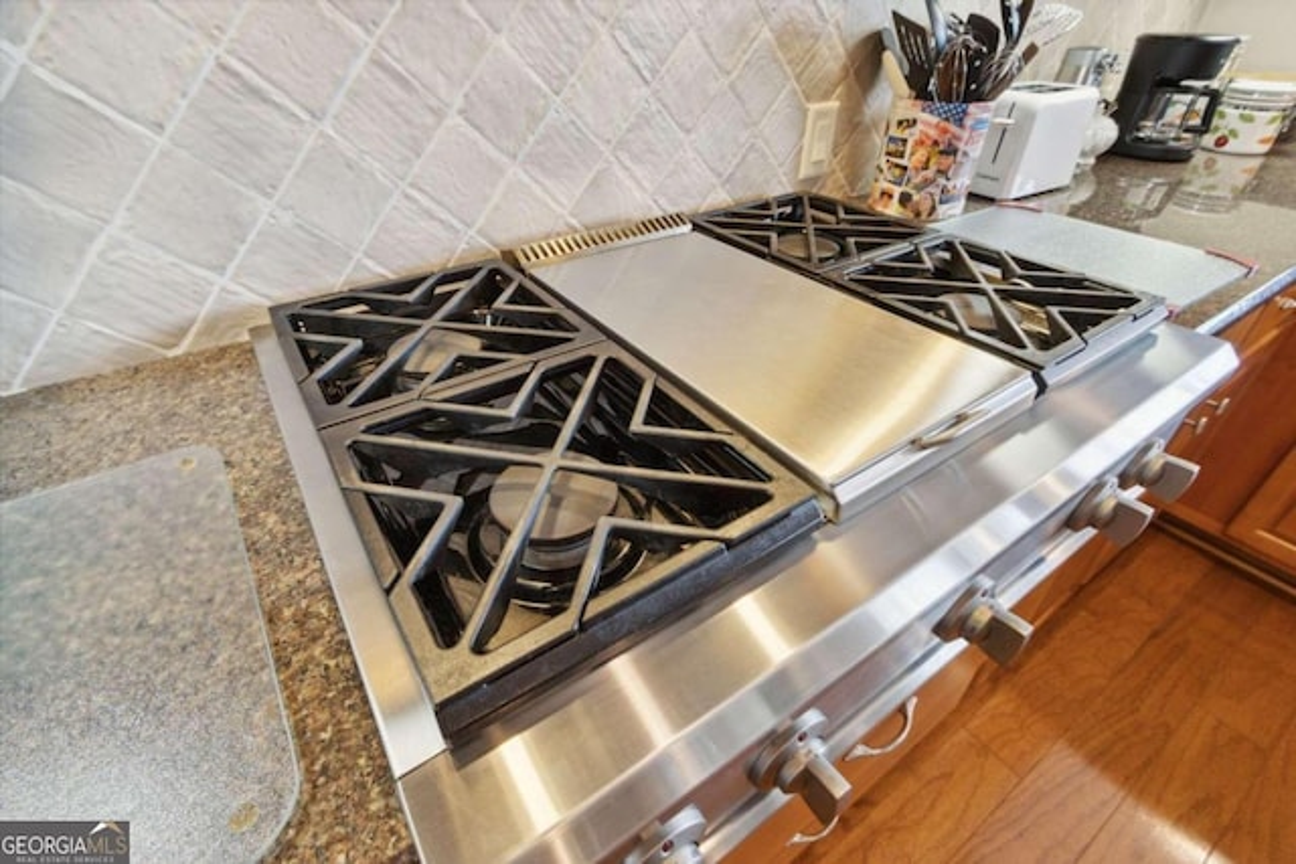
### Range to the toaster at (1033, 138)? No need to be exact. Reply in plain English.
About 42 inches from the camera.

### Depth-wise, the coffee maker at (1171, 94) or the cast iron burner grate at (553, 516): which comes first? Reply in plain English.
The cast iron burner grate, it seems.

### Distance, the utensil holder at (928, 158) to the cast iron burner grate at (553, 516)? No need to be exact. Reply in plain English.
About 30 inches apart.

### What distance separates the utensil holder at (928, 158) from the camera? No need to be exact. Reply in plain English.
I'd estimate 38 inches.

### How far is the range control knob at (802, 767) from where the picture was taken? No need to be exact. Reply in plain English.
About 20 inches.

